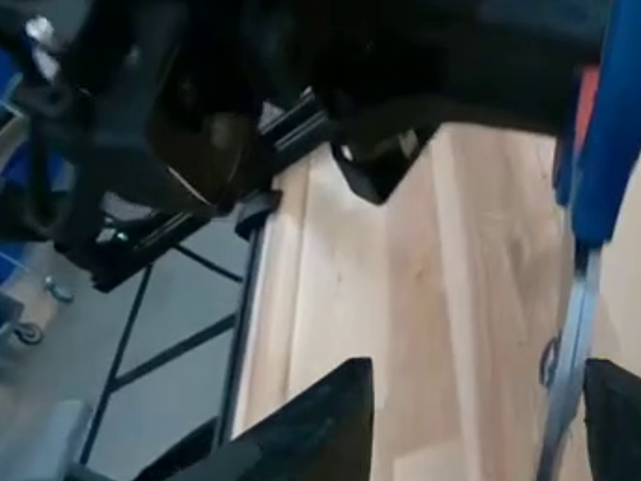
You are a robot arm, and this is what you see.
Q1. What's the z-distance of the spot at pixel [161, 142] from the camera?
A1. 6.2 inches

Q2. What's the z-distance of the spot at pixel [332, 94] from the camera?
A2. 7.1 inches

Q3. What's the z-distance of the spot at pixel [554, 280] from the camera?
A3. 12.0 inches

Q4. What's the z-distance of the spot at pixel [136, 73] from the camera?
A4. 6.2 inches

Q5. What's the z-distance of the spot at pixel [32, 263] from the camera?
A5. 137.1 inches

Q6. What's the z-distance of the spot at pixel [463, 478] from the camera?
A6. 10.8 inches

Q7. Checking: how far is the spot at pixel [150, 358] from my camera right now?
A7. 96.7 inches

